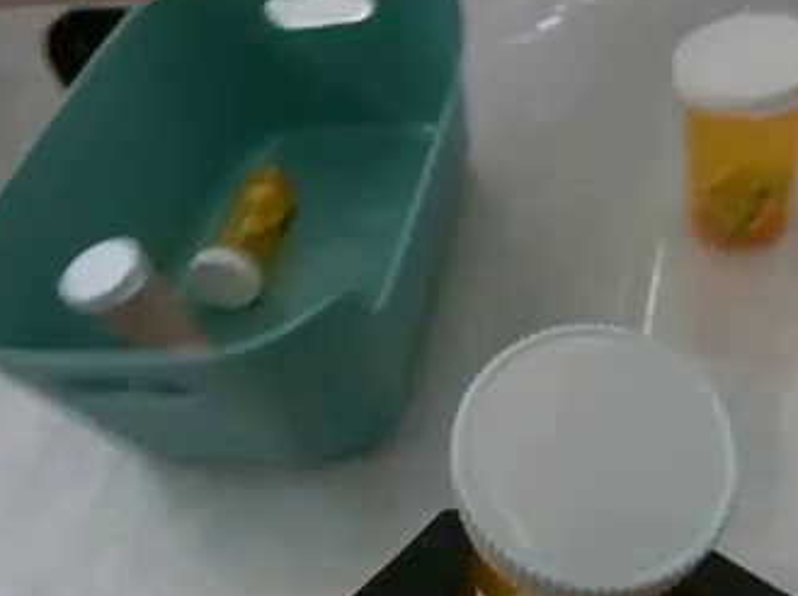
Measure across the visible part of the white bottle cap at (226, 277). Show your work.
Actual span ~ 2.9 cm
Edges: (189, 268), (260, 286)
Span in pixels = sqrt((260 - 189)**2 + (286 - 268)**2) = 73 px
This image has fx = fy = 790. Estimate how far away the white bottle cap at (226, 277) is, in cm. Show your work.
Depth = focal length * actual span / span in pixels = 790 * 2.9 / 73 = 31.4 cm
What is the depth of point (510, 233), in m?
0.321
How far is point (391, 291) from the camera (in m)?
0.243
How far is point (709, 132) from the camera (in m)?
0.253
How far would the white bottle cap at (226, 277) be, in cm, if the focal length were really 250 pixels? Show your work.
Depth = focal length * actual span / span in pixels = 250 * 2.9 / 73 = 9.9 cm
